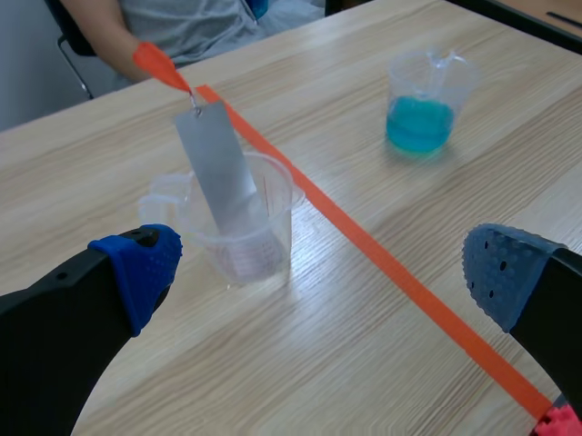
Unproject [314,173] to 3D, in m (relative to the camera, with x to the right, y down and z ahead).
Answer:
(0.023, -0.058, 0.406)

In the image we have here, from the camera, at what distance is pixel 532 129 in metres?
0.452

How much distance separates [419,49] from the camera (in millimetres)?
566

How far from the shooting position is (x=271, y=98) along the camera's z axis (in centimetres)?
48.7

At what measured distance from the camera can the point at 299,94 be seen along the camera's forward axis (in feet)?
1.619

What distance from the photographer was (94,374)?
0.262 feet

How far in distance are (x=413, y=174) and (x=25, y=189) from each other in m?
0.432

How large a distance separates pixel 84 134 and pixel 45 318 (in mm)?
455

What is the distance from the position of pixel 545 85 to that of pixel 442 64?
207 mm

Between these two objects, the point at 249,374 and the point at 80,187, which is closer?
the point at 249,374

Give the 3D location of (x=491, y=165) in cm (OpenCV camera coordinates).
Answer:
(23.0, -7.0, 41.4)

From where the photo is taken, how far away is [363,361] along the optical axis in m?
0.284

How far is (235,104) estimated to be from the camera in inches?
18.86

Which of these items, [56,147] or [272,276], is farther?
[56,147]

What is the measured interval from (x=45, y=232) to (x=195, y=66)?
0.319 m

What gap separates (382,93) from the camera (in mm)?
497

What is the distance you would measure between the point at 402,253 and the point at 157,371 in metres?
0.238

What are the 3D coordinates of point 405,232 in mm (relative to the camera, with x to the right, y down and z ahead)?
(111, 7, 359)

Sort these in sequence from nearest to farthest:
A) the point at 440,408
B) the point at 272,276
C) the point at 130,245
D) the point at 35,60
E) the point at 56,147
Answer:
the point at 130,245 < the point at 440,408 < the point at 272,276 < the point at 56,147 < the point at 35,60

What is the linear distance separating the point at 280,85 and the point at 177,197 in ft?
0.949

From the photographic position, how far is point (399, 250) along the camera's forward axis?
34.6 centimetres

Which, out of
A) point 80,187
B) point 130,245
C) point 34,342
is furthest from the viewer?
point 80,187

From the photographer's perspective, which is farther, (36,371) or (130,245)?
(130,245)
